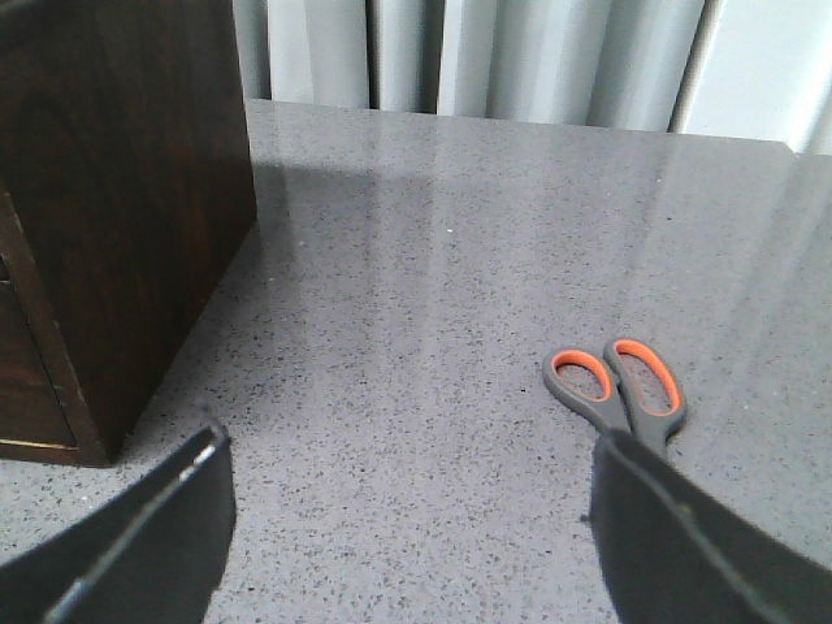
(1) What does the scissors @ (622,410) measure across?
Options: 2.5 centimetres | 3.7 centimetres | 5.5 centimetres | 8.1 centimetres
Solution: 8.1 centimetres
